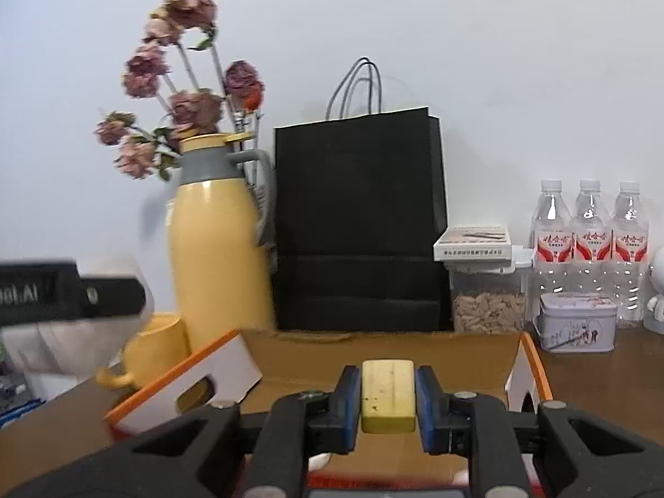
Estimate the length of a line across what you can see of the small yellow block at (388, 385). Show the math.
True span ≈ 2.3 cm
Endpoints: (388, 359), (388, 433)
Span in pixels = 433 − 359 = 74 px
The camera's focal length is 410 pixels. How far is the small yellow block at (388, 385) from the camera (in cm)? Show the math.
Depth = focal length × true span ÷ span in pixels = 410 × 2.3 ÷ 74 = 12.7 cm
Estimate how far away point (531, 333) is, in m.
0.559
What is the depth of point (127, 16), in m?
0.730
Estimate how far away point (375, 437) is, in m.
0.360
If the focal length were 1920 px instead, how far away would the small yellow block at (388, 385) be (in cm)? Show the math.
Depth = focal length × true span ÷ span in pixels = 1920 × 2.3 ÷ 74 = 59.7 cm
